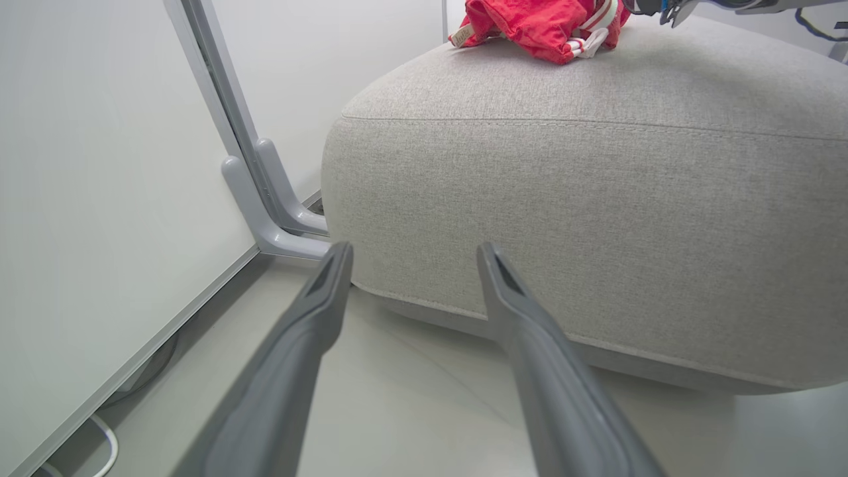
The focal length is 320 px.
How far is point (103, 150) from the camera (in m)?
0.365
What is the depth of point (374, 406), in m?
0.426
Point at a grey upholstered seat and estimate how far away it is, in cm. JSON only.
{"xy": [643, 163], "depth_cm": 23.6}
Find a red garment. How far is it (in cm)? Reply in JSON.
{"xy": [543, 24], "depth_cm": 29.4}
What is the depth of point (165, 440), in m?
0.406
